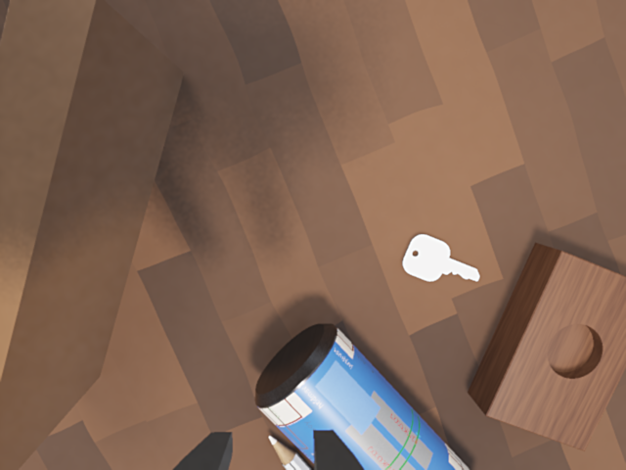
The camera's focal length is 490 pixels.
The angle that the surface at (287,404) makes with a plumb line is 70°.
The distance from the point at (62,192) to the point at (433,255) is 180 mm.
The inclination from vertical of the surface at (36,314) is 0°.
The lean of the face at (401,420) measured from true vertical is 35°.
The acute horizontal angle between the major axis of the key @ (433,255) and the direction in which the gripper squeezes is 22°.
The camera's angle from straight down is 9°.
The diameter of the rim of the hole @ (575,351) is 29 mm.
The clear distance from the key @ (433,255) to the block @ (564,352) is 22 mm.
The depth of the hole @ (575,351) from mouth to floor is 8 mm.
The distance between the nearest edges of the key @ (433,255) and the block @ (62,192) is 135 mm.
